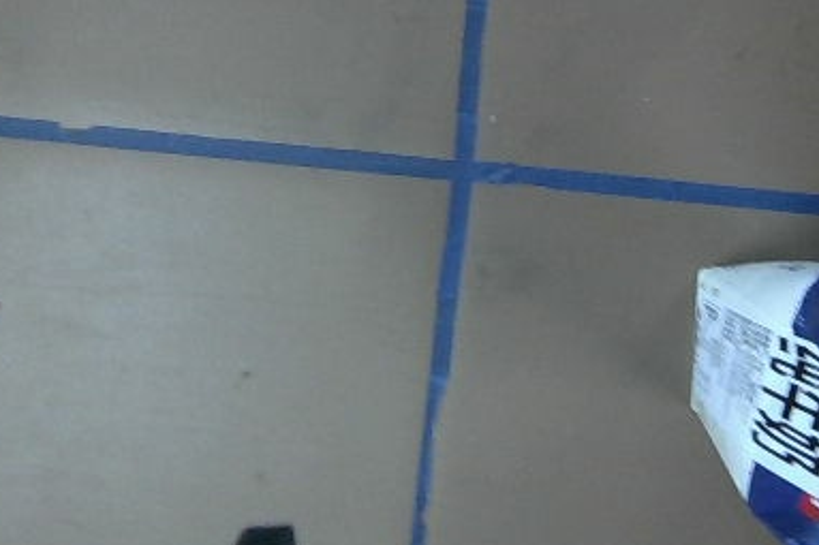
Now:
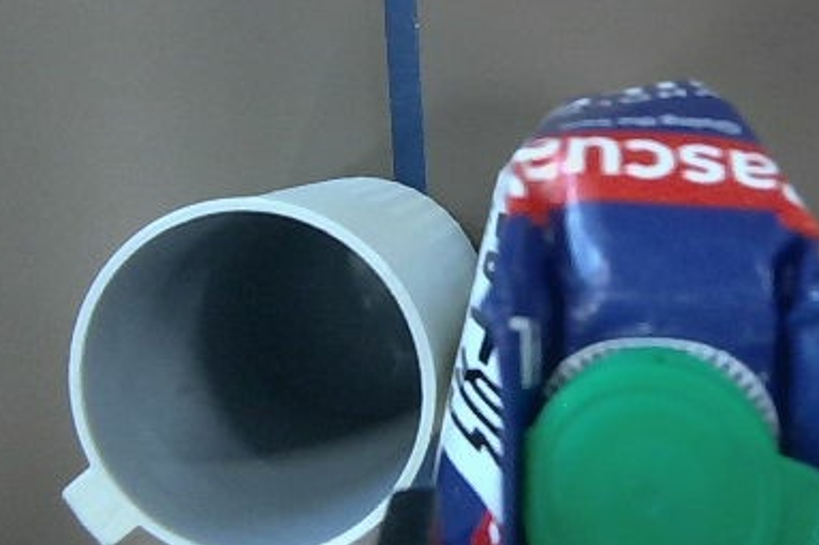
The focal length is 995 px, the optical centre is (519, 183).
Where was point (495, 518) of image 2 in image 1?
moved
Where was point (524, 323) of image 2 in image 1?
moved
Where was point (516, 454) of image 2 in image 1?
moved
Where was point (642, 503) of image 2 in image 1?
moved
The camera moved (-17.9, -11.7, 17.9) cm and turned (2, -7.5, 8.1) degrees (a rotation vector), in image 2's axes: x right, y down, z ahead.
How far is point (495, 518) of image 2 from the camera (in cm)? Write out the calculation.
In image 1: it moved, so can't triangulate
Depth by eye ≈ 12.1 cm
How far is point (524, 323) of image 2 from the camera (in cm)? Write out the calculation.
In image 1: it moved, so can't triangulate
Depth by eye ≈ 12.2 cm
